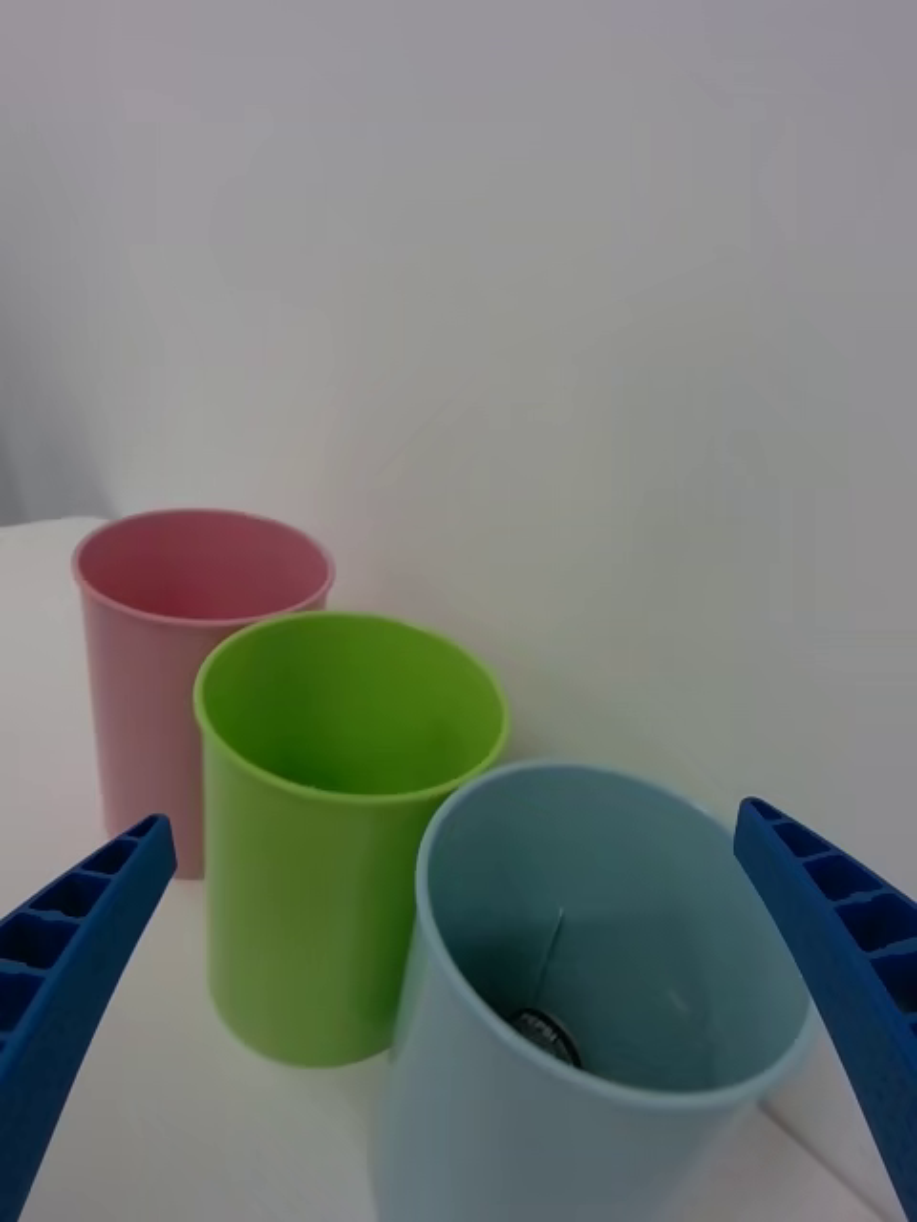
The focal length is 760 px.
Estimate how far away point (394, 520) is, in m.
0.604
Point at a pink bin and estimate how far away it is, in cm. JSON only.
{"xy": [138, 711], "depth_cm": 46.7}
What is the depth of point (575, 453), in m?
0.475
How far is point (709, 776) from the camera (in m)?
0.459
